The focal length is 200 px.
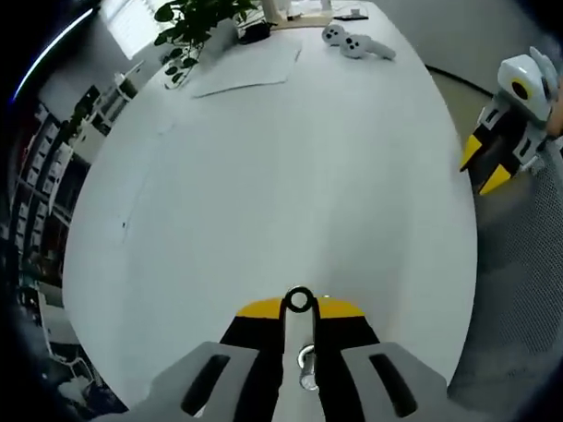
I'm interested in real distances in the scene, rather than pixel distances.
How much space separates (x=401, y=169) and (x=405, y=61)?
1.170ft

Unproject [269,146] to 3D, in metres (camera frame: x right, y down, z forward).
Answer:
(-0.019, -0.094, 0.272)

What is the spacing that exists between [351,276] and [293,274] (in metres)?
0.06

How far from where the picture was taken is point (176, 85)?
0.48 meters

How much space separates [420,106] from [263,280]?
36.9 centimetres

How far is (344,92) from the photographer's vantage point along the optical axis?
283 millimetres

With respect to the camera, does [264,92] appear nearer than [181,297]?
No

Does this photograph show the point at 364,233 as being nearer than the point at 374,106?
Yes

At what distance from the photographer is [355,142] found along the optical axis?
0.24 metres

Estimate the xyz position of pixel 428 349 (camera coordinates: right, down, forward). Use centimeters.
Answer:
(16.3, 15.8, 12.9)

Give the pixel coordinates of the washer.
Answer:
(299, 301)

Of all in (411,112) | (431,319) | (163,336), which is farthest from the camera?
(411,112)

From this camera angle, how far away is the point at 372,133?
240mm

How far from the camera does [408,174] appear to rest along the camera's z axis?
20.7 cm

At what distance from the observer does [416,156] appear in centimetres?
21.2

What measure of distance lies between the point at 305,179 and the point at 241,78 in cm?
33.0

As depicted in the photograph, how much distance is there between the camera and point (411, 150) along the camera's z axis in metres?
0.22

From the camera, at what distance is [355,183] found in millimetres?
220
